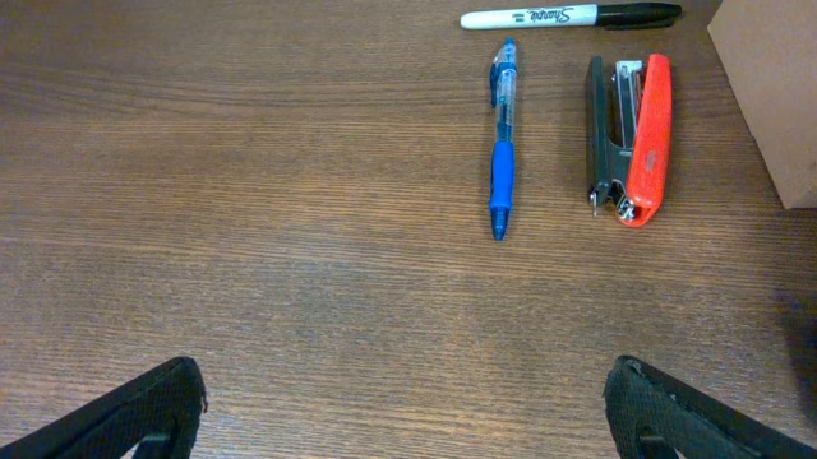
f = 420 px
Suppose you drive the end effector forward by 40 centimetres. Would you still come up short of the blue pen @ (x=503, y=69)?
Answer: Nope.
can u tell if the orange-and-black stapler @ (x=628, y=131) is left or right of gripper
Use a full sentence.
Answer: With respect to the fingers, the orange-and-black stapler @ (x=628, y=131) is located on the right.
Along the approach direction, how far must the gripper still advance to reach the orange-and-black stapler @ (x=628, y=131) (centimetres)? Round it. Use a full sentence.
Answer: Along where the gripper points, the separation between its tips and the orange-and-black stapler @ (x=628, y=131) is 14 centimetres.
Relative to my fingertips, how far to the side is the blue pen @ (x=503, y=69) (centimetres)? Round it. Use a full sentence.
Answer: The horizontal offset in the image from the tool tip to the blue pen @ (x=503, y=69) is 6 centimetres to the right.
